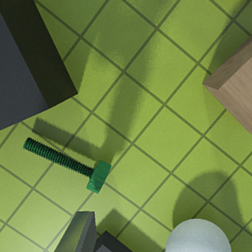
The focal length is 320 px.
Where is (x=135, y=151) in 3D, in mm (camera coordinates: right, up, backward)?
(5, -12, -154)

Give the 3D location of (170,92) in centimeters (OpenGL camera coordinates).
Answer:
(2.0, 1.5, -14.8)

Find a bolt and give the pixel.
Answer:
(59, 158)

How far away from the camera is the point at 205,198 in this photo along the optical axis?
0.157m

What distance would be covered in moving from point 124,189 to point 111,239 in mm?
26

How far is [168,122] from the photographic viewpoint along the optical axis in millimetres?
150

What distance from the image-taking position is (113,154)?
0.155 m

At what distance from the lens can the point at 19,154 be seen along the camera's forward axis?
0.157 metres

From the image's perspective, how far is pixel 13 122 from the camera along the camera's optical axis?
0.343ft

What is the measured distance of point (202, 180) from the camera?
0.155m

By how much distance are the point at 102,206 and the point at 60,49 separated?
3.01 inches

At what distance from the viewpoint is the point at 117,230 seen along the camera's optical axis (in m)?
0.162

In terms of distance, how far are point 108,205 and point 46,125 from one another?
49 millimetres

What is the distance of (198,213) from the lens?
0.159 metres
